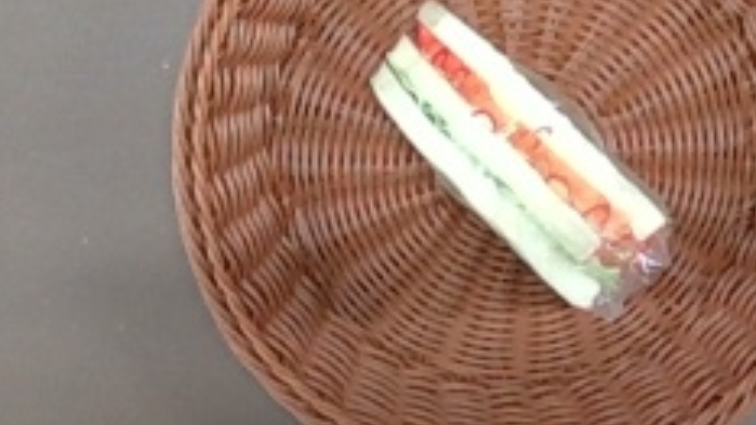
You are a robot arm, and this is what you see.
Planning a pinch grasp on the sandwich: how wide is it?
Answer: 5.1 cm.
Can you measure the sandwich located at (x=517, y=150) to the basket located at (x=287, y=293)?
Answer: 13.7 cm.
